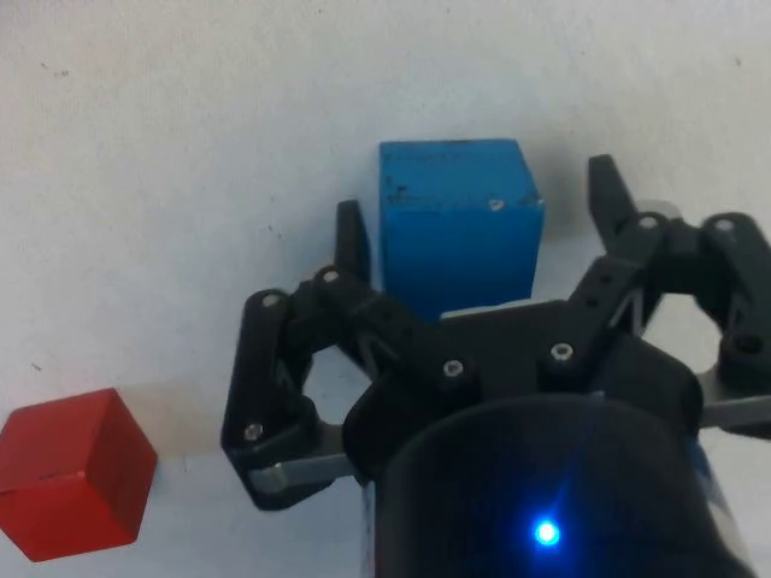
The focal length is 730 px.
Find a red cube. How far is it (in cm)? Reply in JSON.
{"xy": [78, 460], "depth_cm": 29.7}
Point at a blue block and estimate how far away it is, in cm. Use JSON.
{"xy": [461, 204], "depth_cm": 22.6}
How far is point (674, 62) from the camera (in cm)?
25.2
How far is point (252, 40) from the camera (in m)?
0.24
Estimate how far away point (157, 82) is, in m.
0.25
